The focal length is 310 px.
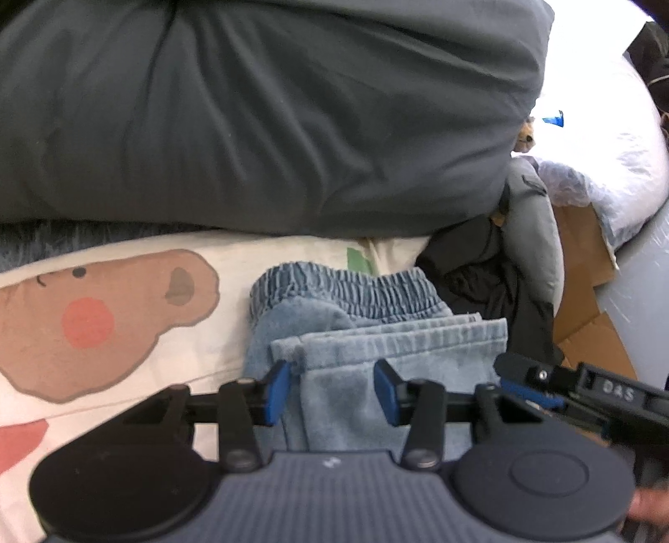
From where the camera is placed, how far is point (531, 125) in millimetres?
416

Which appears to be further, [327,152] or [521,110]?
[521,110]

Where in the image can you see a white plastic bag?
(606, 159)

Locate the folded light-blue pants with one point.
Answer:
(376, 347)

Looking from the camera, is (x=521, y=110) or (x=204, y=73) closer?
(x=204, y=73)

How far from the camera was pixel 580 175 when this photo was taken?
0.419 metres

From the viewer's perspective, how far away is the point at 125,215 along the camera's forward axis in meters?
0.195

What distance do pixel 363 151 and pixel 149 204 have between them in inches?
7.20

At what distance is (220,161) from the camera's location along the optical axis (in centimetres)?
19.8

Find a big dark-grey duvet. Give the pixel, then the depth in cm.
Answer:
[259, 113], 18.8 cm

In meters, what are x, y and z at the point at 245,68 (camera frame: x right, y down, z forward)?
(-0.058, -0.149, 0.159)

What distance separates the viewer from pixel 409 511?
0.142ft

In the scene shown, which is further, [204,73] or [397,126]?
[397,126]

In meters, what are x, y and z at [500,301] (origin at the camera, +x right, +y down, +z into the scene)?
(0.218, 0.010, 0.366)

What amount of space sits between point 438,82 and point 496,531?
0.999 feet

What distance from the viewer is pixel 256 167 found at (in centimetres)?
21.7

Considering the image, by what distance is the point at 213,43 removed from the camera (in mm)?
138

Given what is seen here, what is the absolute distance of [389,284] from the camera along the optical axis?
0.262 meters

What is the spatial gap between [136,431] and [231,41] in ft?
0.698

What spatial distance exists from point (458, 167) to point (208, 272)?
0.919ft

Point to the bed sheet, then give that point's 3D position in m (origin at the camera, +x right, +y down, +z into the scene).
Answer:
[209, 347], at (-0.085, 0.037, 0.199)
